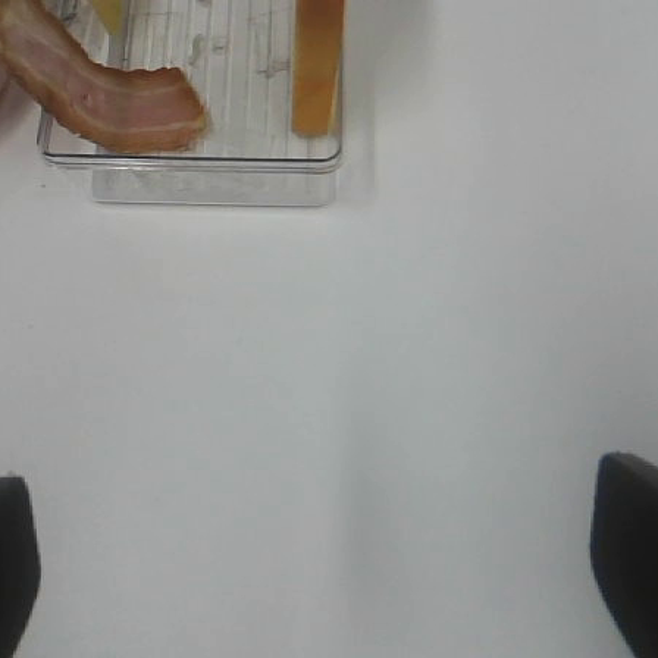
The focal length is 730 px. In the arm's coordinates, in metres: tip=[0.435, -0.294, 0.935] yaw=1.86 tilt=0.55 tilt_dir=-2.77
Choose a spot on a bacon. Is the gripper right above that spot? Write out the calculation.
Bacon: pixel (143, 110)
Spot straight below the gripper: (314, 484)
Gap right in the image ≈ -0.085 m
Gap up in the image ≈ 0.180 m
Image right, in the arm's axes = (cos(yaw), sin(yaw)) = (cos(1.86), sin(1.86)) = (-0.285, 0.958)
Image up, in the arm's axes = (-sin(yaw), cos(yaw)) = (-0.958, -0.285)
Move = gap right × image right + gap up × image up = -0.085 × (-0.285, 0.958) + 0.180 × (-0.958, -0.285) = (-0.148, -0.133) m
Goal = tip + move = (0.435, -0.294) + (-0.148, -0.133) = (0.287, -0.427) m
Length of the move = √((-0.148)² + (-0.133)²) = 0.199 m
Lined up (within 0.02 m)? 0.199 ≥ 0.02, so no
